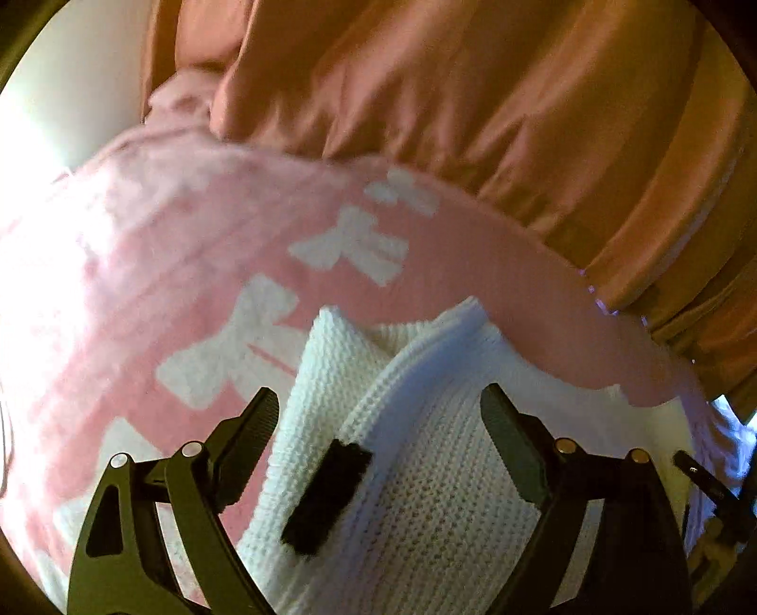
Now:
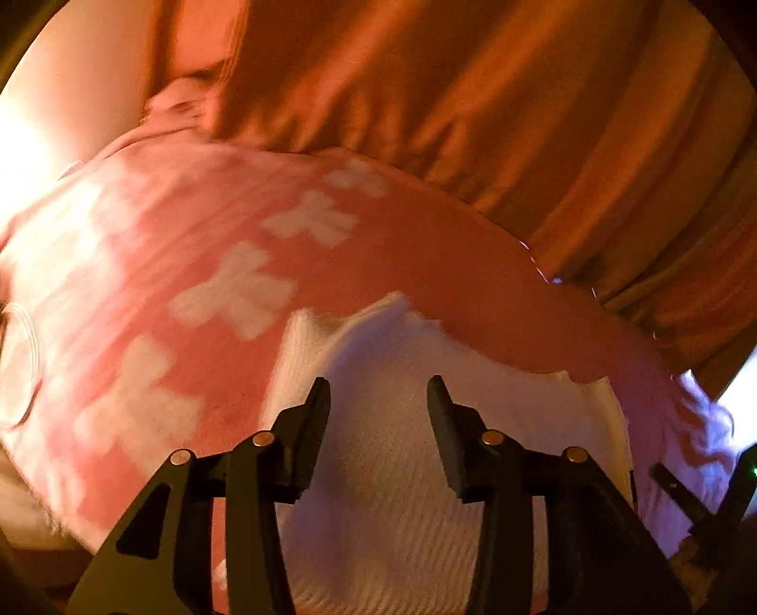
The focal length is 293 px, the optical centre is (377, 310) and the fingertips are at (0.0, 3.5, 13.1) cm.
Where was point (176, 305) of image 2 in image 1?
[167, 372]
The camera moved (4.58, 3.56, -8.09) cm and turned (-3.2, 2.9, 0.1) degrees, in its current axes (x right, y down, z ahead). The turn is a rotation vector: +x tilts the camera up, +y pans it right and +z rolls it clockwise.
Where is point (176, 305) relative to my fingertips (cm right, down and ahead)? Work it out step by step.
Match in image 1: (167, 372)
Lens distortion: too large to triangulate
Estimated depth ≈ 21.8 cm
Right of the camera ≈ -18.0 cm
Down from the camera ≈ -0.5 cm
From the fingertips = (right, down, depth) - fingertips = (-18.0, -0.5, 21.8) - (0.0, 3.5, 13.1) = (-18.0, -4.0, 8.7) cm
Between the fingers? no
